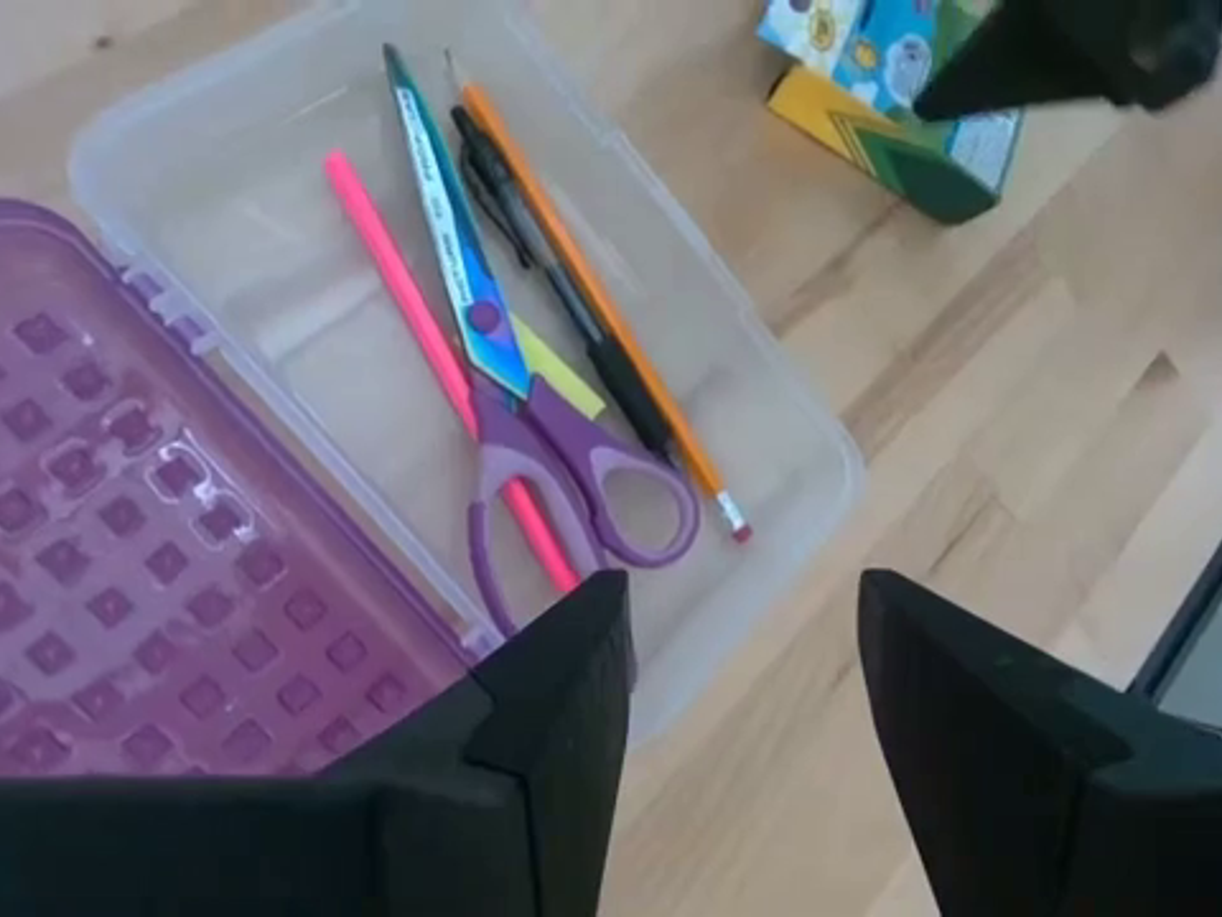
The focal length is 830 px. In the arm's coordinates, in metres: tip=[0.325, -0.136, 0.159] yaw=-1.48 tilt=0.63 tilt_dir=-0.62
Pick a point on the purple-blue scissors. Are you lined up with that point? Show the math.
Purple-blue scissors: pixel (520, 406)
Where the gripper would land, going straight down: (491, 582)
Error right in the picture ≈ 0.006 m
Error up in the picture ≈ 0.053 m
Picture right, in the arm's axes = (cos(yaw), sin(yaw)) = (cos(-1.48), sin(-1.48)) = (0.091, -0.996)
Picture up, in the arm's axes = (-sin(yaw), cos(yaw)) = (0.996, 0.091)
Move = error right × picture right + error up × picture up = 0.006 × (0.091, -0.996) + 0.053 × (0.996, 0.091) = (0.053, -0.001) m
New position = tip + move = (0.325, -0.136) + (0.053, -0.001) = (0.378, -0.137) m
Distance to move = √(0.053² + (-0.001)²) = 0.053 m
Lined up (within 0.02 m)? 0.053 ≥ 0.02, so no
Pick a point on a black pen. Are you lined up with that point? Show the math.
Black pen: pixel (540, 255)
Where the gripper would land, going straight down: (491, 582)
Error right in the picture ≈ 0.015 m
Error up in the picture ≈ 0.106 m
Picture right, in the arm's axes = (cos(yaw), sin(yaw)) = (cos(-1.48), sin(-1.48)) = (0.091, -0.996)
Picture up, in the arm's axes = (-sin(yaw), cos(yaw)) = (0.996, 0.091)
Move = error right × picture right + error up × picture up = 0.015 × (0.091, -0.996) + 0.106 × (0.996, 0.091) = (0.107, -0.005) m
New position = tip + move = (0.325, -0.136) + (0.107, -0.005) = (0.432, -0.141) m
Distance to move = √(0.107² + (-0.005)²) = 0.107 m
Lined up (within 0.02 m)? 0.107 ≥ 0.02, so no
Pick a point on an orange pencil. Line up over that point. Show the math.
Orange pencil: pixel (617, 332)
Where the gripper would land, going straight down: (491, 582)
Error right in the picture ≈ 0.042 m
Error up in the picture ≈ 0.083 m
Picture right, in the arm's axes = (cos(yaw), sin(yaw)) = (cos(-1.48), sin(-1.48)) = (0.091, -0.996)
Picture up, in the arm's axes = (-sin(yaw), cos(yaw)) = (0.996, 0.091)
Move = error right × picture right + error up × picture up = 0.042 × (0.091, -0.996) + 0.083 × (0.996, 0.091) = (0.086, -0.034) m
New position = tip + move = (0.325, -0.136) + (0.086, -0.034) = (0.411, -0.170) m
Distance to move = √(0.086² + (-0.034)²) = 0.092 m
Lined up before moving (within 0.02 m)? 0.092 ≥ 0.02, so no
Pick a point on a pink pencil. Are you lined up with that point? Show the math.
Pink pencil: pixel (416, 301)
Where the gripper would land, going straight down: (491, 582)
Error right in the picture ≈ -0.024 m
Error up in the picture ≈ 0.085 m
Picture right, in the arm's axes = (cos(yaw), sin(yaw)) = (cos(-1.48), sin(-1.48)) = (0.091, -0.996)
Picture up, in the arm's axes = (-sin(yaw), cos(yaw)) = (0.996, 0.091)
Move = error right × picture right + error up × picture up = -0.024 × (0.091, -0.996) + 0.085 × (0.996, 0.091) = (0.082, 0.032) m
New position = tip + move = (0.325, -0.136) + (0.082, 0.032) = (0.407, -0.104) m
Distance to move = √(0.082² + 0.032²) = 0.088 m
Lined up (within 0.02 m)? 0.088 ≥ 0.02, so no
